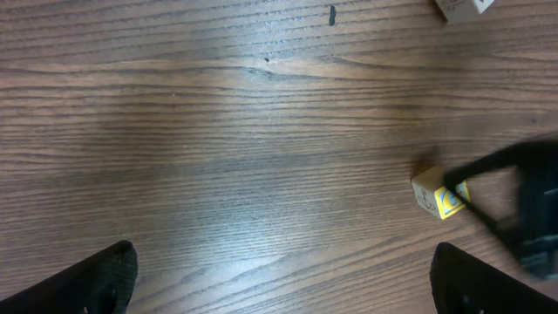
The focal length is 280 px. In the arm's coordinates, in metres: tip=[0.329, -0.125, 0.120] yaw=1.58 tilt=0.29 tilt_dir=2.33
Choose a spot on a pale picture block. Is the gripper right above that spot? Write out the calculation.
Pale picture block: pixel (437, 200)
Spot straight below the gripper: (243, 159)
Gap right in the picture ≈ 0.153 m
Gap up in the picture ≈ -0.033 m
Picture right, in the arm's axes = (cos(yaw), sin(yaw)) = (cos(1.58), sin(1.58)) = (-0.009, 1.000)
Picture up, in the arm's axes = (-sin(yaw), cos(yaw)) = (-1.000, -0.009)
Move = gap right × picture right + gap up × picture up = 0.153 × (-0.009, 1.000) + (-0.033) × (-1.000, -0.009) = (0.032, 0.153) m
Target = tip + move = (0.329, -0.125) + (0.032, 0.153) = (0.361, 0.028) m
Distance to move = √(0.032² + 0.153²) = 0.156 m
Lined up (within 0.02 m)? 0.156 ≥ 0.02, so no
